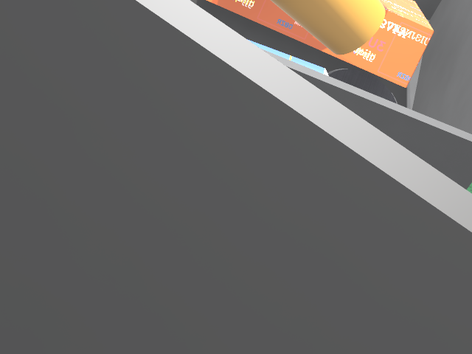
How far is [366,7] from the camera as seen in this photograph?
1.060 metres

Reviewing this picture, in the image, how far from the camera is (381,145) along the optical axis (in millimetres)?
555

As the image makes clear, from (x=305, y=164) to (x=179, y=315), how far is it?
15.2 cm

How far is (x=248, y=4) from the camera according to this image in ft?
3.767

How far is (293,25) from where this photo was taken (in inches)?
45.39

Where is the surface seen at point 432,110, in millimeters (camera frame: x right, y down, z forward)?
(183, -62, 1180)

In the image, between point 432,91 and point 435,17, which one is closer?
point 432,91

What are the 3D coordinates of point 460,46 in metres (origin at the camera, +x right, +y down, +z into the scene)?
(0.207, -0.121, 1.169)

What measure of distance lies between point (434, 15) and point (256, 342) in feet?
2.516

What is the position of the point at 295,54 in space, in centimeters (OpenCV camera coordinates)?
(6.0, -12.3, 127.2)

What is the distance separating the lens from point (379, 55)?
1.159 meters

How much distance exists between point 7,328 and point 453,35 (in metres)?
0.603

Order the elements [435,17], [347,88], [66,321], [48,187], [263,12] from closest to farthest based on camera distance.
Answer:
[48,187] < [66,321] < [347,88] < [263,12] < [435,17]

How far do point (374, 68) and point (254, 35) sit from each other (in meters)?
0.158

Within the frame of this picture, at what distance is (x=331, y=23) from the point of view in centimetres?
105.5

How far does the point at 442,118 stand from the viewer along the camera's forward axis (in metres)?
1.128

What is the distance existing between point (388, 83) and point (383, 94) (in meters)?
0.068

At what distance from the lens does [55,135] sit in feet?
2.125

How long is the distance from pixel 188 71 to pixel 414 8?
0.711 m

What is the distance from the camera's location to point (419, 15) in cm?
120.6

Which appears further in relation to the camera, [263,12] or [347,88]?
[263,12]

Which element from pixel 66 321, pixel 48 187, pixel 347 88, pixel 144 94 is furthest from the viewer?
pixel 347 88
